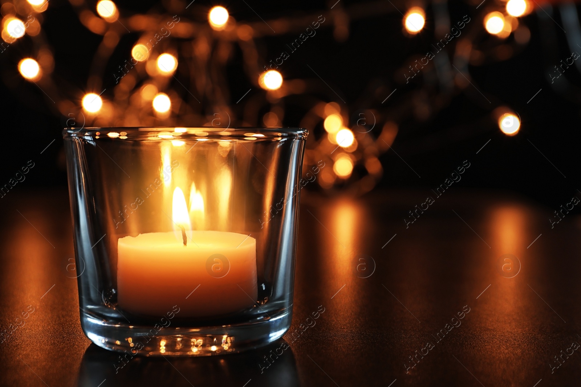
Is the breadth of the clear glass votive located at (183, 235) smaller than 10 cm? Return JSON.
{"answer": true}
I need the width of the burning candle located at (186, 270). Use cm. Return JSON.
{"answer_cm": 4.0}
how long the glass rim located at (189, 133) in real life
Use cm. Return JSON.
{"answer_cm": 7.1}
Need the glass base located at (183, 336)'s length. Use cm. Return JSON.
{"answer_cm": 5.7}
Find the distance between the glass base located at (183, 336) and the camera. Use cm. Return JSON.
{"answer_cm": 26.7}
